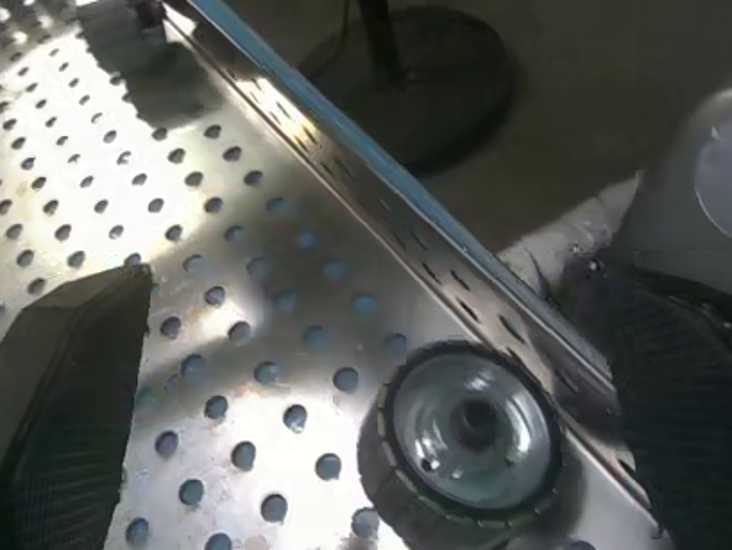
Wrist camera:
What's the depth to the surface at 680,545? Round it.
about 3 inches
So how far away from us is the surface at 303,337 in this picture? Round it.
about 8 inches
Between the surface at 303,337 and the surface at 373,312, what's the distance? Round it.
about 1 inch
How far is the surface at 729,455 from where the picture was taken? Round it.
about 3 inches
